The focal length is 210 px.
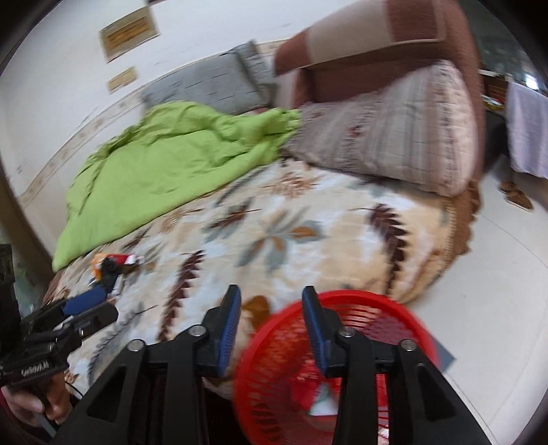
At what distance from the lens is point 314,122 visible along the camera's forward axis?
0.619m

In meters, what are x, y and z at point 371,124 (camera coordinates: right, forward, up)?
(0.240, 0.404, 0.266)

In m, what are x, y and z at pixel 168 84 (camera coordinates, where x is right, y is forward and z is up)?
(-0.474, 0.707, 0.711)

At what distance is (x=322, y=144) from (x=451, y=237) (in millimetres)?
414

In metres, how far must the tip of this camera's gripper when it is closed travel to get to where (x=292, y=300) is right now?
0.149

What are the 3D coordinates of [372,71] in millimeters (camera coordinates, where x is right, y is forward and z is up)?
(324, 452, 525)

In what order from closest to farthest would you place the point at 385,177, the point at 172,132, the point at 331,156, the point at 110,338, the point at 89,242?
the point at 110,338 < the point at 385,177 < the point at 331,156 < the point at 89,242 < the point at 172,132

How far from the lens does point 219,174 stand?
26.93 inches

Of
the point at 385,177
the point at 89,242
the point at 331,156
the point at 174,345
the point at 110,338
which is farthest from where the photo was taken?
the point at 89,242

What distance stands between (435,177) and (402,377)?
35.2 centimetres

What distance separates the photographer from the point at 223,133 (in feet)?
2.360

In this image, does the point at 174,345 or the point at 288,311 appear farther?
the point at 288,311

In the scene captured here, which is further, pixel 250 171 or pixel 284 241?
pixel 250 171

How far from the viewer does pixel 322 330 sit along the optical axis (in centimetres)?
8.2

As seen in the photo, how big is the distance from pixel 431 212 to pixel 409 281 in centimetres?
13.0

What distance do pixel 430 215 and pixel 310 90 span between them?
0.806 metres

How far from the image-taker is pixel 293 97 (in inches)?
30.90

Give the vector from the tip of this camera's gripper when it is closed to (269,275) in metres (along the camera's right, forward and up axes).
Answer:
(-0.002, 0.176, -0.021)

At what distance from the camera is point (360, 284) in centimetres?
26.6

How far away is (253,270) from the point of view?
322 mm

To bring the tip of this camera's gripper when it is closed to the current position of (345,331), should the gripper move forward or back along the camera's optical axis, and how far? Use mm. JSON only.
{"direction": "back", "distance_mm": 53}

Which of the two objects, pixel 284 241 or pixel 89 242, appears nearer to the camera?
pixel 284 241

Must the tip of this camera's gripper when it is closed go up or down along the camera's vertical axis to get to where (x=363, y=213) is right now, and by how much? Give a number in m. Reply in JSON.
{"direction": "up", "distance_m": 0.078}

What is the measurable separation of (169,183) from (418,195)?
77.4 centimetres

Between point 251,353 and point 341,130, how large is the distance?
55.2 centimetres

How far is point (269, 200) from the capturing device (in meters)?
0.482

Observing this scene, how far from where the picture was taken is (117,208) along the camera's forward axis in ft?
2.162
